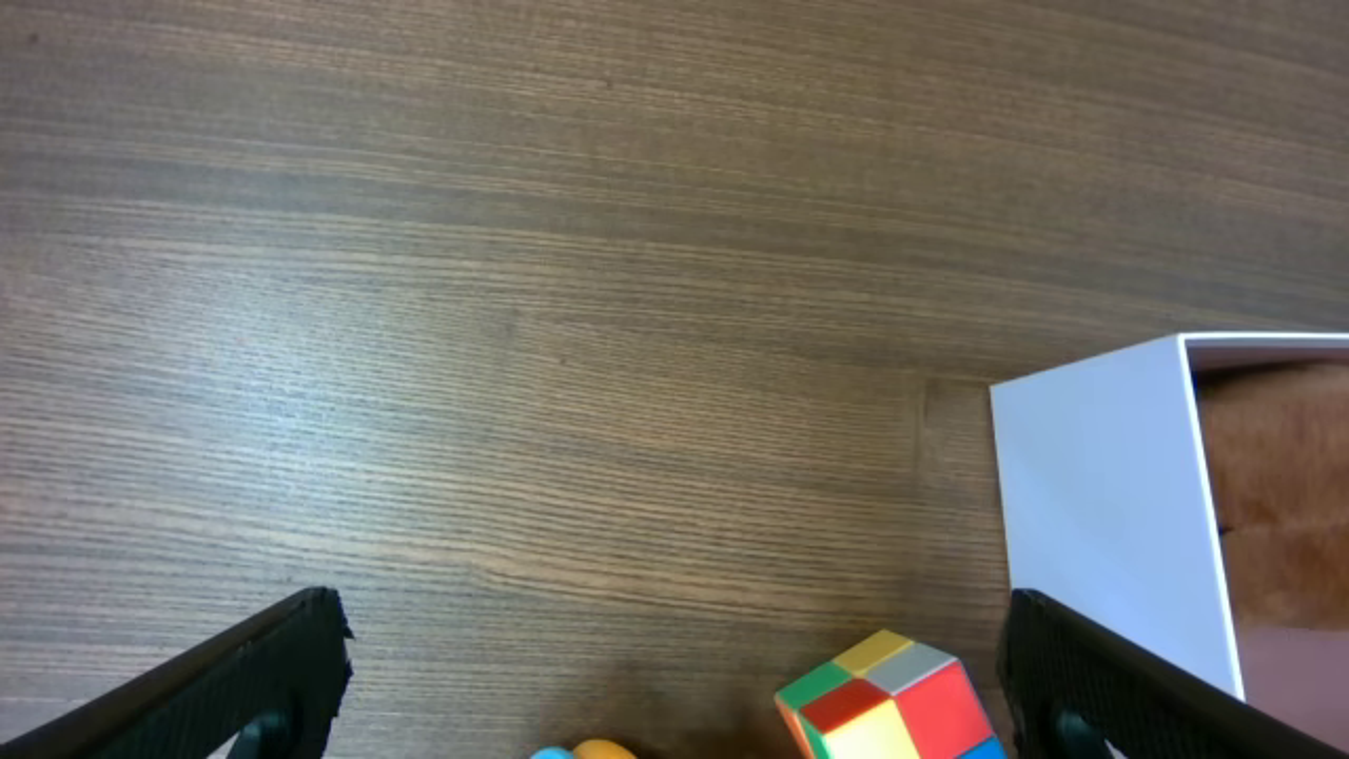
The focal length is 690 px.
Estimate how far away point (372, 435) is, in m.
0.244
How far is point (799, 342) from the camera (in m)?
0.272
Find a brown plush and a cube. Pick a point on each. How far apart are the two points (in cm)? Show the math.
Brown plush: at (1272, 410), depth ≈ 21.3 cm
Cube: at (882, 705), depth ≈ 20.2 cm
Difference in the image plane ≈ 15.3 cm
Depth difference = 21.3 - 20.2 = 1.1 cm
Straight-line distance = √(difference in the image plane² + depth difference²) = √(15.3² + 1.1²) = 15.3 cm
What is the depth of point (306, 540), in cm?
23.5
